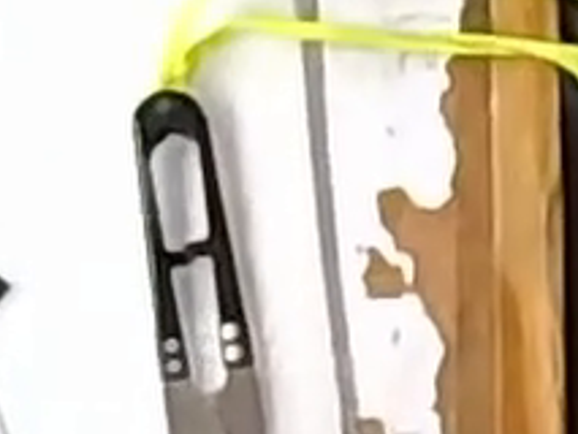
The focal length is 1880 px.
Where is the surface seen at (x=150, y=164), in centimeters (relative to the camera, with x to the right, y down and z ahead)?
(-3.4, -1.3, 46.4)

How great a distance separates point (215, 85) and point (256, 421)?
8.6cm

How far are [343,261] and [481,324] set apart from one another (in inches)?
1.48

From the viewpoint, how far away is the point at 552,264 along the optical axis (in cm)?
45.5

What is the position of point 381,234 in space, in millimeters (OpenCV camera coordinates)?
(23, 4, 461)

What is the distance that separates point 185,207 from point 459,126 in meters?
0.071

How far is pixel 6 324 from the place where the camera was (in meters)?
0.461

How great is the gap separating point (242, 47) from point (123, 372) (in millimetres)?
86

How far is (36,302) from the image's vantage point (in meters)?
0.461

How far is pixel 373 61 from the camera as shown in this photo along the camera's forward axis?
18.61 inches

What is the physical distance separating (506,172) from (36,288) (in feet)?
0.386

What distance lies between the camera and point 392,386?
0.452m

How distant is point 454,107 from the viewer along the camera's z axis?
46.7 cm

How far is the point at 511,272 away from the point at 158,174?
89 millimetres

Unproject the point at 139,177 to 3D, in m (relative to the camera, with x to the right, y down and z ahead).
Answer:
(-0.036, -0.010, 0.463)

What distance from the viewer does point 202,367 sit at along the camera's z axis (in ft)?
1.476

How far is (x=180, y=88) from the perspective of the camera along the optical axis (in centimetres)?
47.1

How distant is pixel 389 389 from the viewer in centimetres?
45.2
